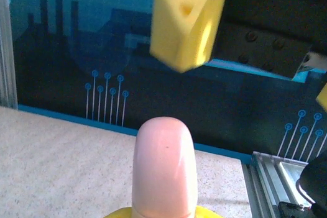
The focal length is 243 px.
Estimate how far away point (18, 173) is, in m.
0.42
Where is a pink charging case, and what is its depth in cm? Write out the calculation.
Position in the image: (163, 173)
Opposite edges: (132, 185), (196, 185)
Span in the image = 196 - 132 = 64 px
Real span ≈ 1.9 cm
Depth = focal length × real span / span in the image = 243 × 1.9 / 64 = 7.2 cm
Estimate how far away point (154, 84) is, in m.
0.63
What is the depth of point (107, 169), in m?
0.47
